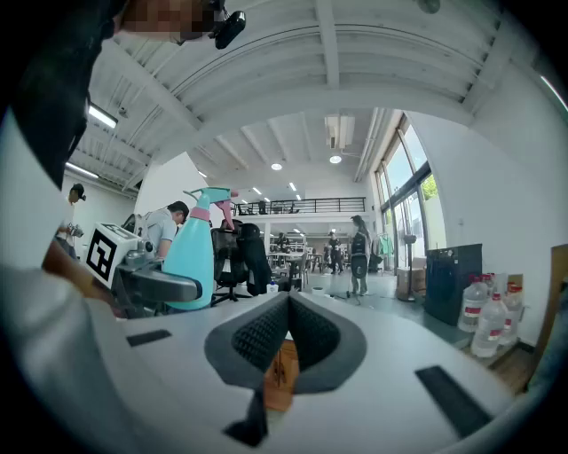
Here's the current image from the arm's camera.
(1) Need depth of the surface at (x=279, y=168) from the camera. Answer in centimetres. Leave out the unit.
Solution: 597.4
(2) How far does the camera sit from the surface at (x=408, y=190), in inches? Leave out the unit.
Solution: 114.5
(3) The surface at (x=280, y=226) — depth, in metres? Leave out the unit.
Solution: 6.903
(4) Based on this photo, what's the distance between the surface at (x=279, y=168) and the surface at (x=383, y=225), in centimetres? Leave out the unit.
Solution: 517.7
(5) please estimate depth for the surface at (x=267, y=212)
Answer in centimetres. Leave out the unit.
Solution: 726.9
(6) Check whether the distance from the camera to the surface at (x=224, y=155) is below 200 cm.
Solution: no
